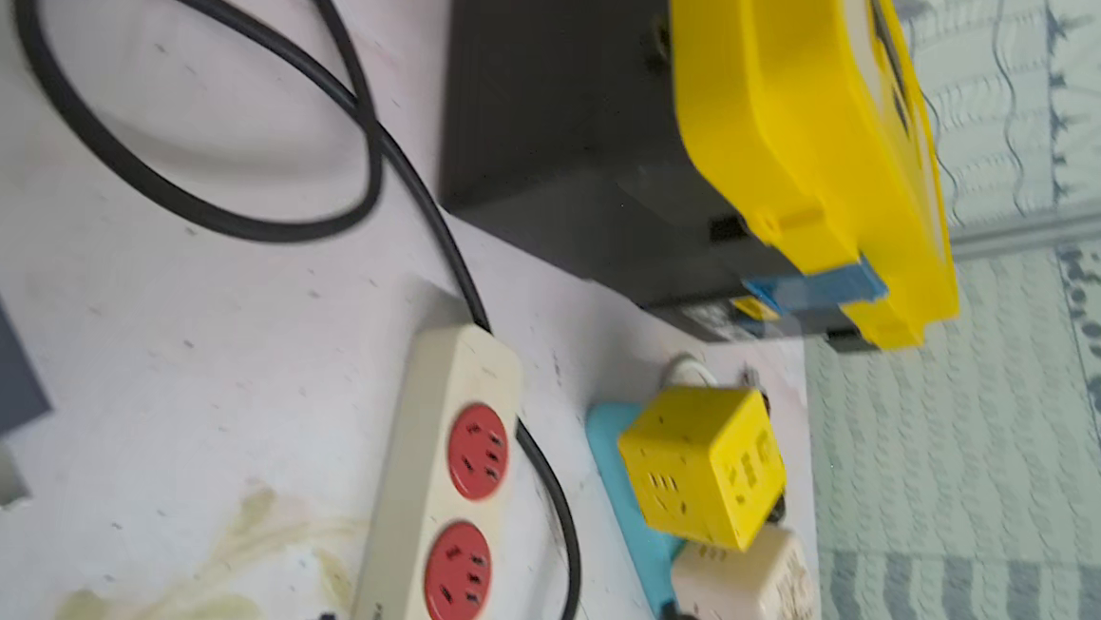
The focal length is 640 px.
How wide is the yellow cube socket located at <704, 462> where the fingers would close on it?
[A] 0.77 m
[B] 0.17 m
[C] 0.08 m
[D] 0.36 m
C

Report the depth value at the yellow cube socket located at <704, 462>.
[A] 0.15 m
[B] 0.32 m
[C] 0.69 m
B

